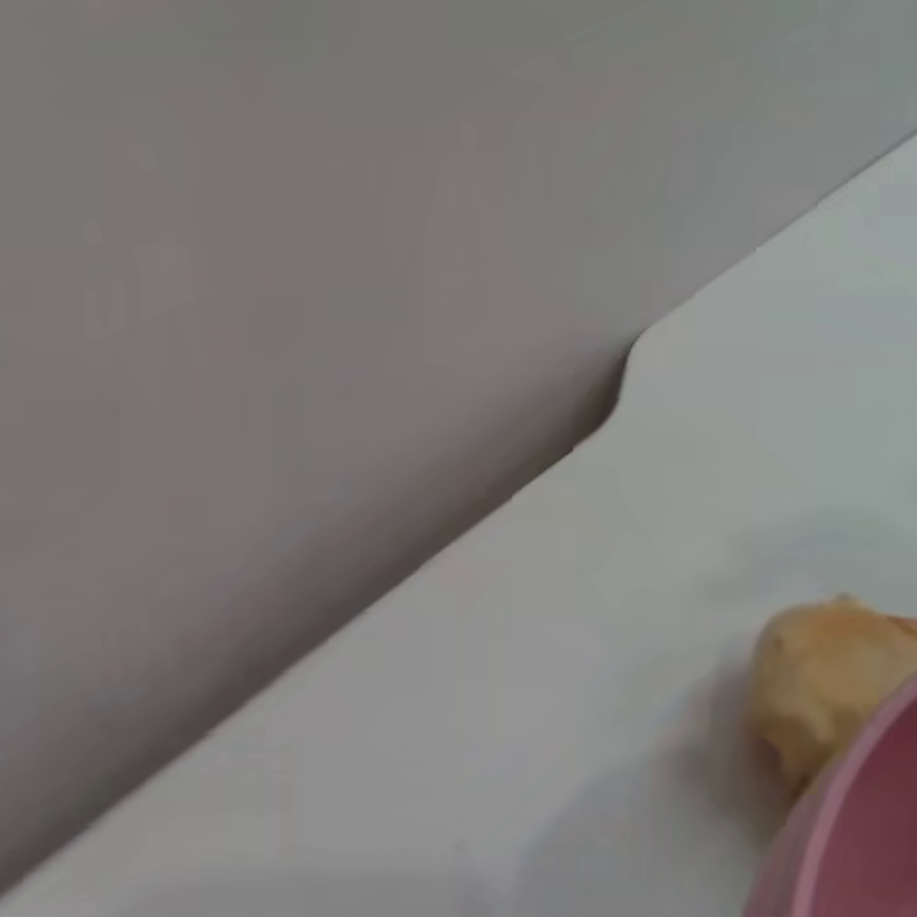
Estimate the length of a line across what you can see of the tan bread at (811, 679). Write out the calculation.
Physical size ~ 4.8 cm
Edges: (757, 734), (880, 613)
Size in pixels = sqrt((880 - 757)**2 + (734 - 613)**2) = 173 px
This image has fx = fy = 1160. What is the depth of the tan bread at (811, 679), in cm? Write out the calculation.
Depth = focal length * physical size / size in pixels = 1160 * 4.8 / 173 = 32.2 cm
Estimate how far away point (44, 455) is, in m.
0.285
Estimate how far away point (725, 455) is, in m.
0.415
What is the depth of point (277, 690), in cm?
36.4
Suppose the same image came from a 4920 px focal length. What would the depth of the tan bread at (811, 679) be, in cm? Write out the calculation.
Depth = focal length * physical size / size in pixels = 4920 * 4.8 / 173 = 136.5 cm
